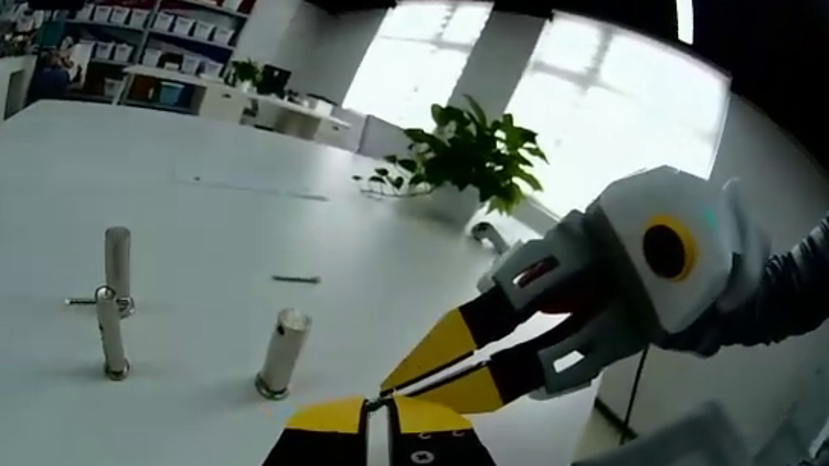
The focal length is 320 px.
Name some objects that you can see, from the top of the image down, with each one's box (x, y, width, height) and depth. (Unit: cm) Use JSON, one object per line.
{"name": "white storage bin", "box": [194, 21, 21, 20], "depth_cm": 330.1}
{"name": "white storage bin", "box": [181, 55, 20, 20], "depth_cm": 351.8}
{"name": "green potted plant", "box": [354, 96, 193, 129], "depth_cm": 80.5}
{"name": "silver metal cylinder", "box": [105, 227, 29, 91], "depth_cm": 16.0}
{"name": "silver metal cylinder", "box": [94, 286, 36, 95], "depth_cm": 14.0}
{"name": "silver metal cylinder", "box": [254, 309, 57, 90], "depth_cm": 17.2}

